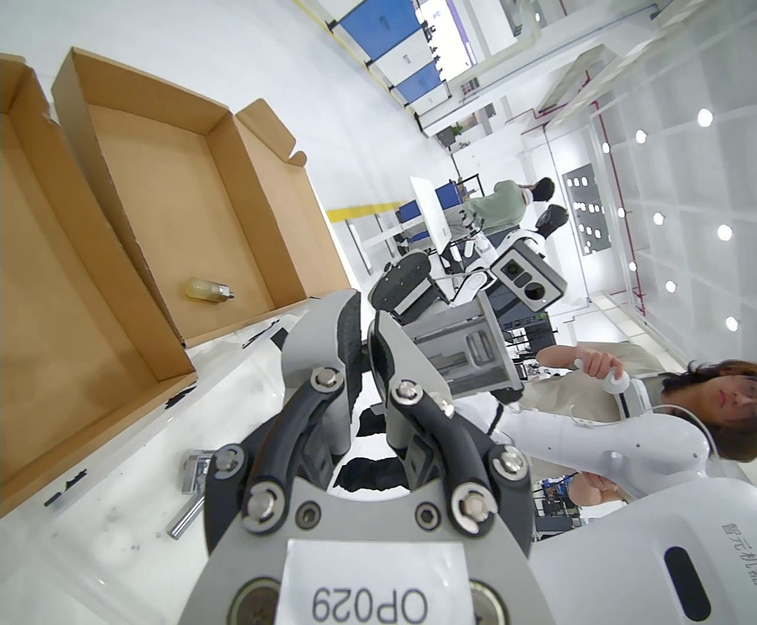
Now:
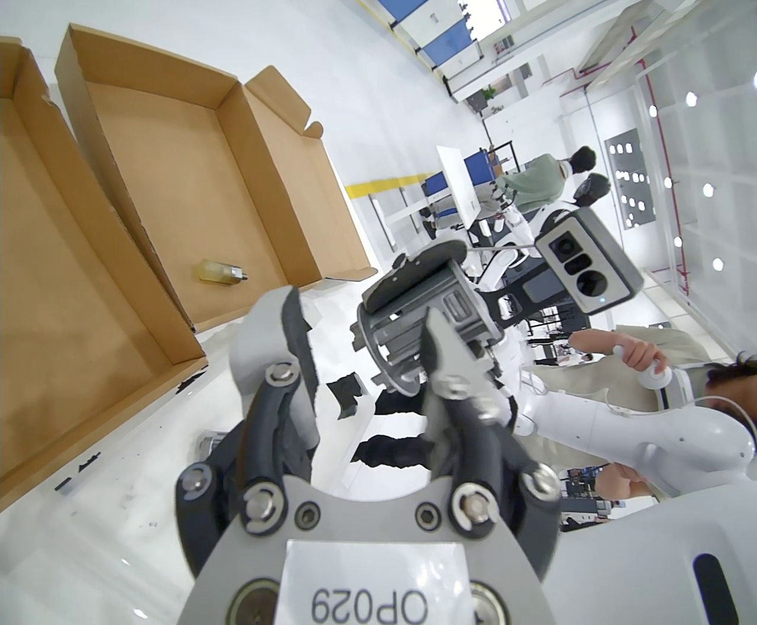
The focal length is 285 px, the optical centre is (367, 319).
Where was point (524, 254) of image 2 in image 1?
[492, 278]
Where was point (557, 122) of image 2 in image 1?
[519, 158]
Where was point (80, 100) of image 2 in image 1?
[79, 120]
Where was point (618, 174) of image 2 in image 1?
[576, 205]
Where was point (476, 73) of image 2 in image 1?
[445, 111]
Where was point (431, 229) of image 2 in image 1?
[405, 254]
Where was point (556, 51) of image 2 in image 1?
[518, 92]
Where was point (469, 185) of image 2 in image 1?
[440, 213]
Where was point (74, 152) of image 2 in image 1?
[72, 169]
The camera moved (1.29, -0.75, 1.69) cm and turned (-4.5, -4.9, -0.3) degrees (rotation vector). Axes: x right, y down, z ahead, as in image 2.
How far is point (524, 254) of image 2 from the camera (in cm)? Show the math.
Match in image 1: (492, 278)
Lens distortion: small
With the camera's turn undone = (492, 278) rotated by (4.5, 4.9, 0.3) degrees = (525, 253)
Shift in x = 525 - 524 = 1 px, too small to triangulate
Depth by eye ≈ 216.9 cm
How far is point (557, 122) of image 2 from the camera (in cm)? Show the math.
Match in image 1: (519, 158)
Lens distortion: too large to triangulate
Depth by eye ≈ 577.5 cm
